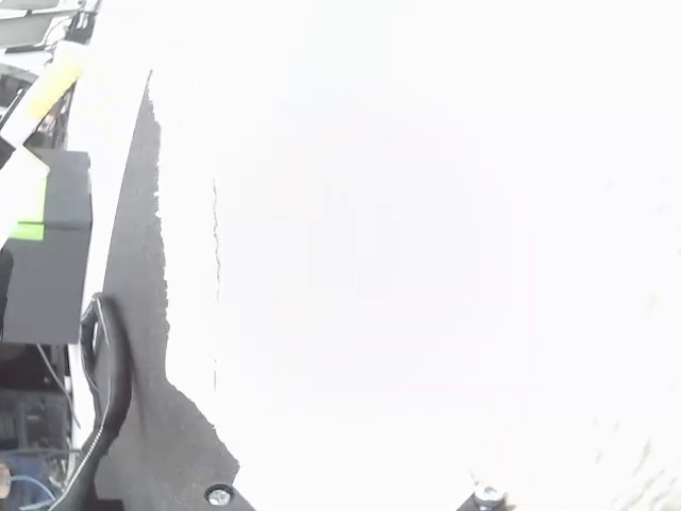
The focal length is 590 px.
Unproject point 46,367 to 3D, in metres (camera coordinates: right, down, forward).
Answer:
(-0.527, 0.176, 0.885)

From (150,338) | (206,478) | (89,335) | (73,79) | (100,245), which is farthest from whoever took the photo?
(100,245)

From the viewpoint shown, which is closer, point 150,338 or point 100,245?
point 150,338

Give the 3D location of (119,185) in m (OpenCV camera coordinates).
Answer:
(-0.183, -0.065, 0.436)

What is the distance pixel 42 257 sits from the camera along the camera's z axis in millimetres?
640

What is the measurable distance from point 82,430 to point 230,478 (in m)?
0.713

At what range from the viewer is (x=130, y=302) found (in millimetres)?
346

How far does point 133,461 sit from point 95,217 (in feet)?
1.289

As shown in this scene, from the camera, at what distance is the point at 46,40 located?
6.418 ft

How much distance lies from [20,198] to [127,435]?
0.794 ft

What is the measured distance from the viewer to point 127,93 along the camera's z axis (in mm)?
438

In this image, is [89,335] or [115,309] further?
[89,335]

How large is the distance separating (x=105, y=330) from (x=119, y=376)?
49 millimetres

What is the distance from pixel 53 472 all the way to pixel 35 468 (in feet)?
0.129

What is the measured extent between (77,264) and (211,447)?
0.556 metres

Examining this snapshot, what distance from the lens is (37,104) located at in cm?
23.6

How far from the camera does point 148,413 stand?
0.982 feet

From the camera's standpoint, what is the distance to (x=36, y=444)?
2.848 ft

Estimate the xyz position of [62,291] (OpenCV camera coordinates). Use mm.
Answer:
(-374, 32, 686)

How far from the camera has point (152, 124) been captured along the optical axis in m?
0.327

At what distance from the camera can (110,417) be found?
28.4 centimetres

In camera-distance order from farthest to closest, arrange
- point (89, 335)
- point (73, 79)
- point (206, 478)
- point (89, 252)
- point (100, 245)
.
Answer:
point (89, 252), point (100, 245), point (89, 335), point (73, 79), point (206, 478)
